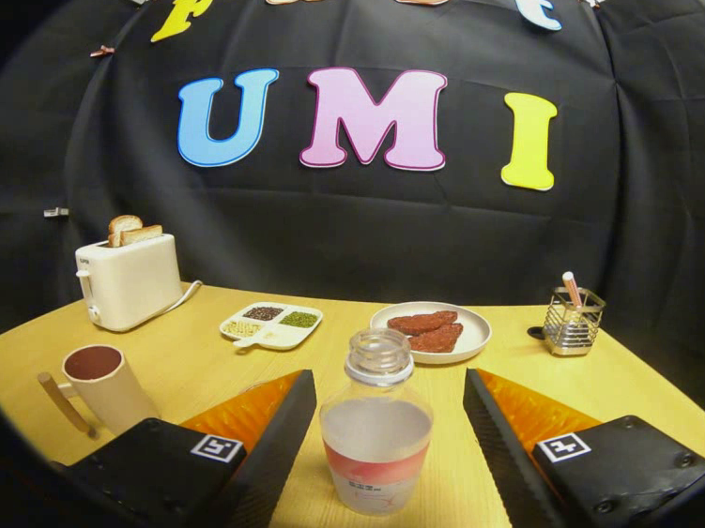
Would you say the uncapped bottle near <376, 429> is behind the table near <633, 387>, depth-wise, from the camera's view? no
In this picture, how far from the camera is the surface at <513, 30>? about 55.3 cm
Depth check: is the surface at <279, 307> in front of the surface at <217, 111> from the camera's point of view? yes
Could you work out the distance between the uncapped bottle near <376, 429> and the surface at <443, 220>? about 64.2 cm
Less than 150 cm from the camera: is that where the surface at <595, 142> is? yes
